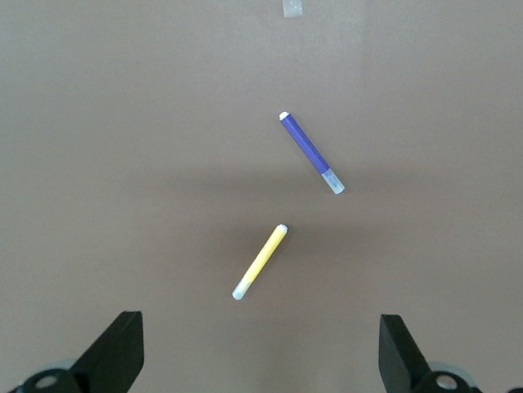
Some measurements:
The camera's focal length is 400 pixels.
Question: In image coordinates, must the yellow pen seen at x=279, y=233 move up or down to reach the purple pen seen at x=288, y=120?
A) up
B) down
Answer: A) up

Question: Judging by the picture, is the gripper right of the purple pen seen at x=288, y=120 or left of it?
A) left
B) right
Answer: A) left

Question: gripper goes 30 inches forward, fingertips past the yellow pen seen at x=279, y=233?
A) Yes
B) No
Answer: A) Yes

Question: After the gripper moves 6 inches in its pointing direction, are the fingertips short of the point level with the purple pen seen at x=288, y=120?
A) Yes
B) No
Answer: A) Yes

